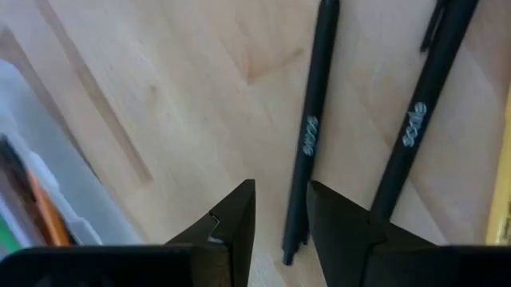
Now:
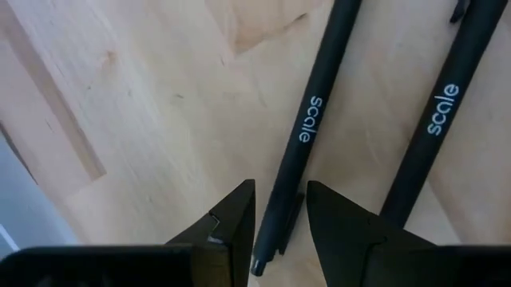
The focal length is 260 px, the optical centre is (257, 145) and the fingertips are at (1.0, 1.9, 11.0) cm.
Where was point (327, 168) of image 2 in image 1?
[328, 175]
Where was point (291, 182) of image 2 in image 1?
[301, 189]
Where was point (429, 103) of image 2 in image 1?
[405, 120]
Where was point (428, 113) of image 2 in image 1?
[403, 128]
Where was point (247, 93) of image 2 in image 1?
[259, 115]
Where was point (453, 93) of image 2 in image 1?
[421, 110]
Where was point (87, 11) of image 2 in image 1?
[135, 57]
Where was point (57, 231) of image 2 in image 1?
[121, 226]
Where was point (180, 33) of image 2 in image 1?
[204, 69]
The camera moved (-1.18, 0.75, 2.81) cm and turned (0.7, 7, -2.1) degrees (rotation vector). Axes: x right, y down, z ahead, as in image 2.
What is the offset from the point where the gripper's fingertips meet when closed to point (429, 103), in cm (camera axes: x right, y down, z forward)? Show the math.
Same point in image 1: (405, 120)
Lens distortion: small
With the camera's turn undone = (405, 120) rotated by (-0.7, -7, 2.1) degrees = (366, 129)
Parallax in x = 366 − 429 = -63 px
Pixels from centre = 366 − 257 = 109 px
Depth = (focal length × move right − pixels from centre × move ahead) / parallax = (260 × (-1.18) − 109 × 2.81) / (-63) = (-306.8 − 306.29) / (-63) = -613.09 / (-63) = 9.7 cm
Right of the camera = (x − centre x) × depth / focal length = (429 − 257) × 9.7 / 260 = 6.4 cm
Down from the camera = (y − centre y) × depth / focal length = (103 − 145) × 9.7 / 260 = -1.6 cm
From the fingertips = (right, down, depth) − fingertips = (6.4, -1.6, 9.7) − (1.0, 1.9, 11.0) = (5.4, -3.5, -1.3) cm
Would the fingertips close on that exact spot? no
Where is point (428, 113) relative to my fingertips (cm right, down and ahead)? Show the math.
Same point in image 1: (403, 128)
Lens distortion: small
With the camera's turn undone = (403, 128) rotated by (-0.7, -7, 2.1) degrees = (364, 137)
Parallax in x = 364 − 428 = -64 px
Pixels from centre = 364 − 257 = 107 px
Depth = (focal length × move right − pixels from centre × move ahead) / parallax = (260 × (-1.18) − 107 × 2.81) / (-64) = (-306.8 − 300.67) / (-64) = -607.47 / (-64) = 9.5 cm
Right of the camera = (x − centre x) × depth / focal length = (428 − 257) × 9.5 / 260 = 6.2 cm
Down from the camera = (y − centre y) × depth / focal length = (113 − 145) × 9.5 / 260 = -1.2 cm
From the fingertips = (right, down, depth) − fingertips = (6.2, -1.2, 9.5) − (1.0, 1.9, 11.0) = (5.2, -3.1, -1.5) cm
Would the fingertips close on that exact spot? no
